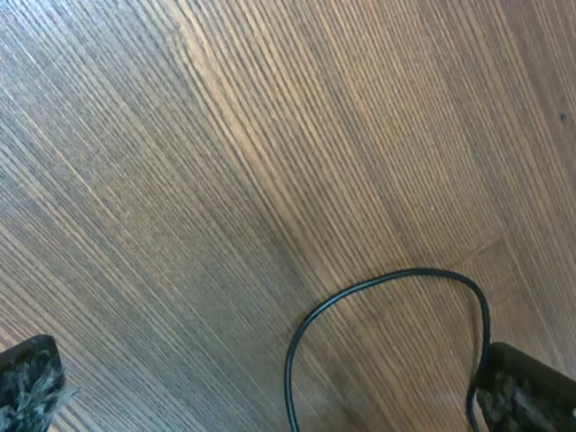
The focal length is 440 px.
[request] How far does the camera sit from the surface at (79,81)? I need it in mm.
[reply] 160 mm
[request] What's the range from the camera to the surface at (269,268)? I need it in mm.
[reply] 203 mm
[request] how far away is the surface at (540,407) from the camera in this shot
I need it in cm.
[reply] 7.7 cm
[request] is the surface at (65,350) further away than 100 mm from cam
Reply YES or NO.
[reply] YES
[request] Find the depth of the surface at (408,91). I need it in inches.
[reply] 7.8 in
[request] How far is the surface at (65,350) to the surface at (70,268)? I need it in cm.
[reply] 3.9 cm
